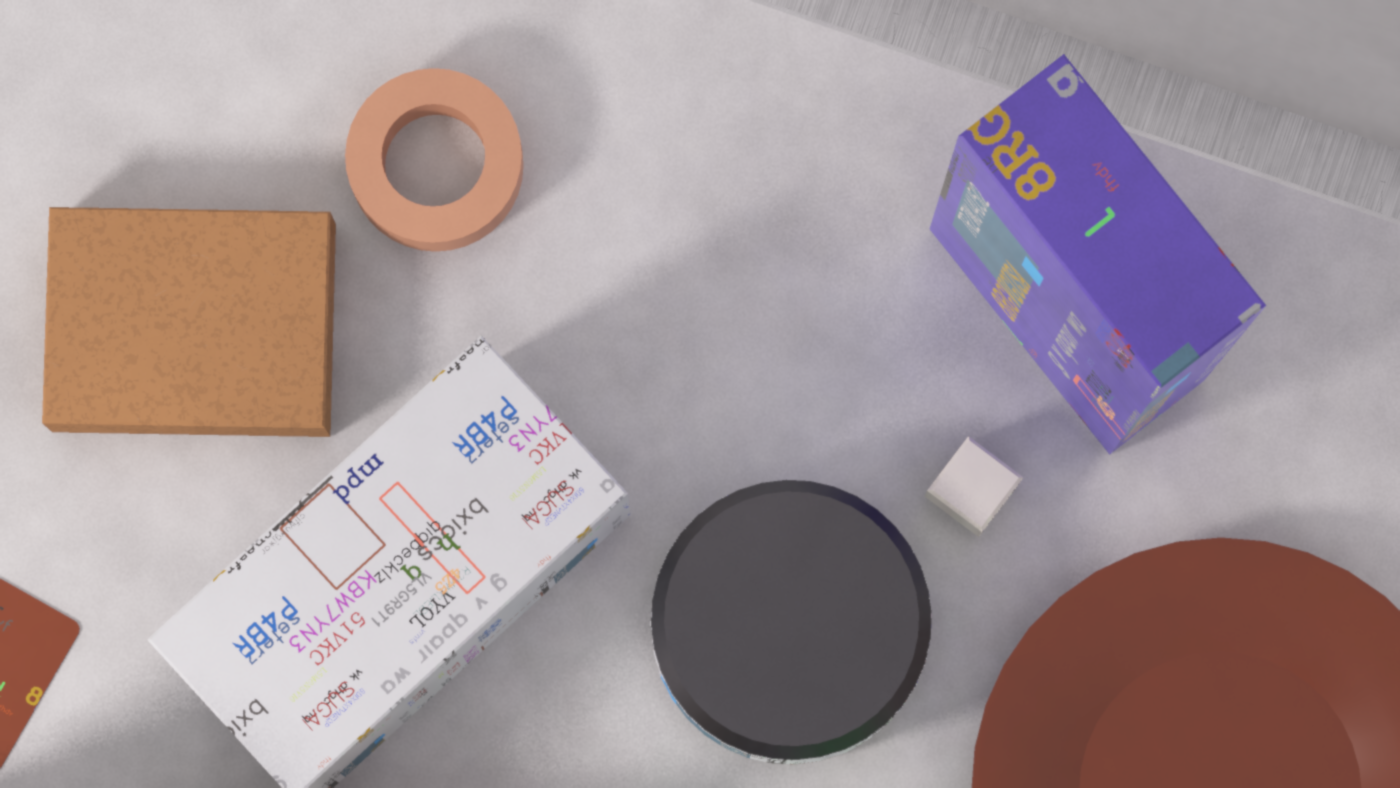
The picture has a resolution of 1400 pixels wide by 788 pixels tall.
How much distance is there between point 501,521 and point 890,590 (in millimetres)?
122

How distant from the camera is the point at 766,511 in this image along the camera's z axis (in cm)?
151.6

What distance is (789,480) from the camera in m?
1.52

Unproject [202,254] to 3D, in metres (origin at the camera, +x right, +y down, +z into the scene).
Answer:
(-0.152, -0.043, 1.535)

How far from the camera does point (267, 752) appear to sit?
1.48m

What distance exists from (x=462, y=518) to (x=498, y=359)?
0.159 ft

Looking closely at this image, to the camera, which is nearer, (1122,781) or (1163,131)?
(1122,781)

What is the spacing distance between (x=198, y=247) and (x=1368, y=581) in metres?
0.38

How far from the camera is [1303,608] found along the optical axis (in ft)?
5.04

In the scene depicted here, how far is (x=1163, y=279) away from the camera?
1388 millimetres

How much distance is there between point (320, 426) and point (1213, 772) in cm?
29.3

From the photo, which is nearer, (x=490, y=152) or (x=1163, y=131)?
(x=490, y=152)

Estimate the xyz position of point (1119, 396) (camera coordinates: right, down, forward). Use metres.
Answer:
(0.122, 0.001, 1.458)

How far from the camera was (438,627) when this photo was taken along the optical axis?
1479mm

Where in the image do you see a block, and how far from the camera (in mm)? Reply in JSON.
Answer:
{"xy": [973, 486], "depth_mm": 1533}

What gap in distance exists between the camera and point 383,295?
155.9cm

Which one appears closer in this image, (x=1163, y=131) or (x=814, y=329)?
(x=814, y=329)

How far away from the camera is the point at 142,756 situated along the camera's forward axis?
1.54 metres
